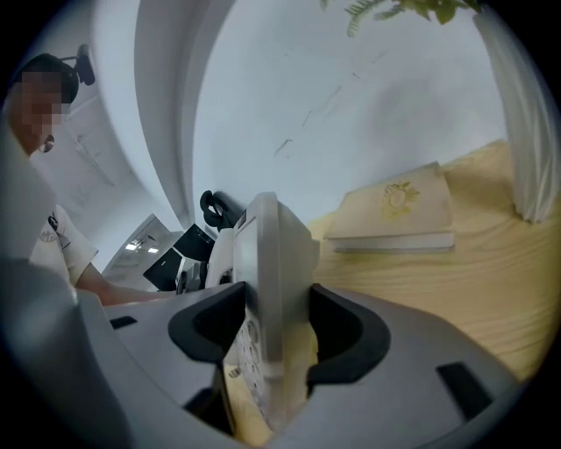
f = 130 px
Query: Would pixel column 215, row 124 be farther from the viewpoint than pixel column 396, row 153? Answer in JSON.
Result: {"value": true}
Query: Would pixel column 237, row 290 be farther from the viewpoint than pixel column 223, row 140? Answer in JSON.
Result: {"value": false}
Query: Would pixel column 355, row 124 be farther from the viewpoint than pixel column 364, row 283? Answer in JSON.
Result: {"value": true}
Query: Please verify whether the lens is less than 250 cm from pixel column 166, row 260. Answer in JSON.
Result: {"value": true}
